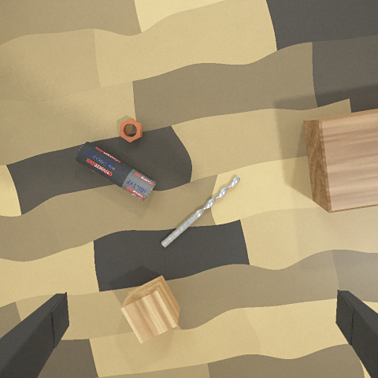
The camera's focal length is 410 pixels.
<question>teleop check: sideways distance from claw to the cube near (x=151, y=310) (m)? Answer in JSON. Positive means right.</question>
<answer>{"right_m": -0.031}</answer>
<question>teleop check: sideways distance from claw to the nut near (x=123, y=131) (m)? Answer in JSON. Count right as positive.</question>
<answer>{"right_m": -0.048}</answer>
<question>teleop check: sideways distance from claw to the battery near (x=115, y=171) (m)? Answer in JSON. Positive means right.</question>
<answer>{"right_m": -0.053}</answer>
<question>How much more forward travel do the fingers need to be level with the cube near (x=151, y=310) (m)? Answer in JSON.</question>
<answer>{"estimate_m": 0.090}</answer>
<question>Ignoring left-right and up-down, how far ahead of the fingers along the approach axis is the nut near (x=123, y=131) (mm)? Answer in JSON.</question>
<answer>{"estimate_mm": 115}</answer>
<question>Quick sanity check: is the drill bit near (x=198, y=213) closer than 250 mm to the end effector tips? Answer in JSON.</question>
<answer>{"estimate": true}</answer>
